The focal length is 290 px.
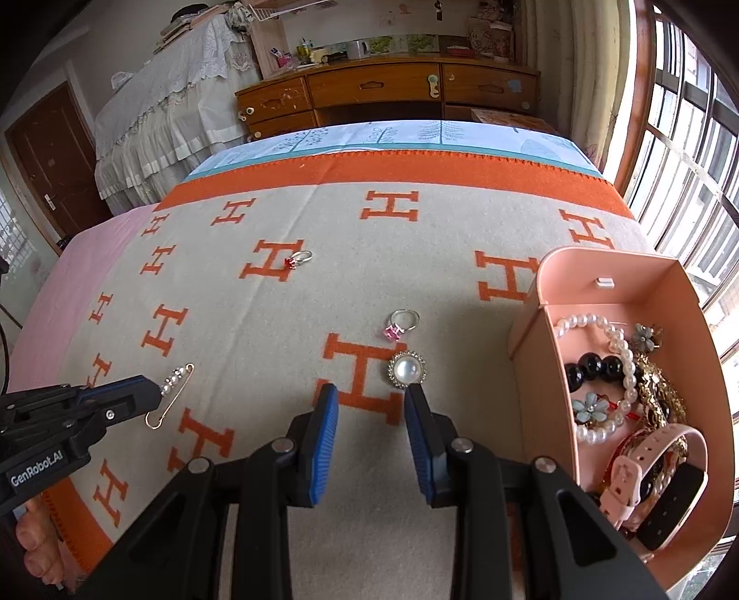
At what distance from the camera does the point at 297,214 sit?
23.7 cm

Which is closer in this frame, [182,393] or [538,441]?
[538,441]

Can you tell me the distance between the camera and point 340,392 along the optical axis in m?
0.141

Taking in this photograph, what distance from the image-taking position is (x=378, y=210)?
0.221 m

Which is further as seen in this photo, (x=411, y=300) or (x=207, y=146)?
(x=207, y=146)

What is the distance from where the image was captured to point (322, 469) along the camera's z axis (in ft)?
0.262

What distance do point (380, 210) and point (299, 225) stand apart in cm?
6.9

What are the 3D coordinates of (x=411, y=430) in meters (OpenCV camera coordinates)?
(0.016, 0.044, 0.103)

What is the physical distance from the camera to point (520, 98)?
638 millimetres

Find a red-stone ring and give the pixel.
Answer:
[296, 260]

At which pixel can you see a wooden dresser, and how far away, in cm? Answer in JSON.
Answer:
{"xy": [379, 88], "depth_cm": 75.9}

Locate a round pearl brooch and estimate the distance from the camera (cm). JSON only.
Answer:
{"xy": [407, 368], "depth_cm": 14.1}

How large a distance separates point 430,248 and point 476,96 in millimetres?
924

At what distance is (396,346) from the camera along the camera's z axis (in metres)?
0.151

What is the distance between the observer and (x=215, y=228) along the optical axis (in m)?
0.254

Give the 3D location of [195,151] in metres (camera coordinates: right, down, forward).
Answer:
(-0.829, -0.788, 0.974)

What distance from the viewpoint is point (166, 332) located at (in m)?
0.185

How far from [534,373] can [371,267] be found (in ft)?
0.398

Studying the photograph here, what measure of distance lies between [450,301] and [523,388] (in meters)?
0.067

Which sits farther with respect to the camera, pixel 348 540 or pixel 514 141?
pixel 514 141

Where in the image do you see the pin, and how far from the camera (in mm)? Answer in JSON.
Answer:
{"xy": [173, 381], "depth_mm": 157}

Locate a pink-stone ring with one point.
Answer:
[398, 327]

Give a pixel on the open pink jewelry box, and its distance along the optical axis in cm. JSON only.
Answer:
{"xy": [601, 268], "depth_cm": 11.5}
